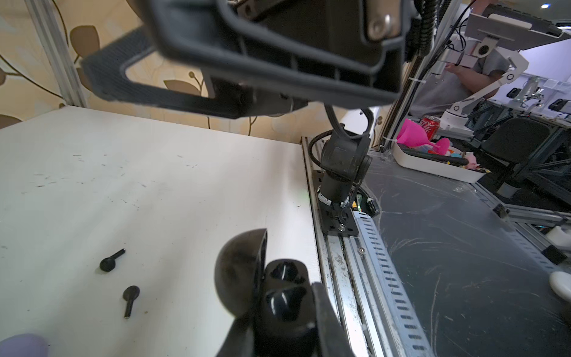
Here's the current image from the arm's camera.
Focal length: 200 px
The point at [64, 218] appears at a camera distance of 31.2cm.
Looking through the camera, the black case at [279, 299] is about 7.0cm away.
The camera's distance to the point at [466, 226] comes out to 46.5cm.
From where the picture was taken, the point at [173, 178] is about 42.7cm away.
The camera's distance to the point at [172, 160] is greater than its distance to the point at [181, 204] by 10.1cm.
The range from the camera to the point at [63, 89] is 60.4cm.
